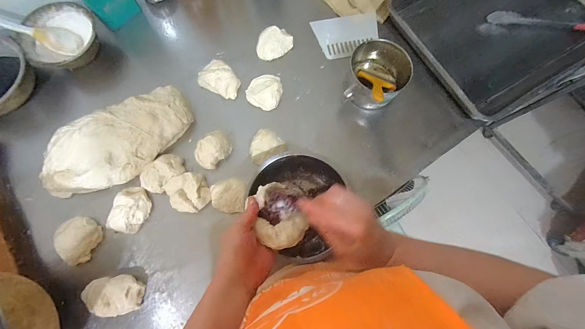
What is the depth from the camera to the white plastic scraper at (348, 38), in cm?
63.2
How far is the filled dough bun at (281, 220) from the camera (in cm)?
39.6
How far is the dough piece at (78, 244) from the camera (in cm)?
47.4
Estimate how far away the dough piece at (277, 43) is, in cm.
60.7
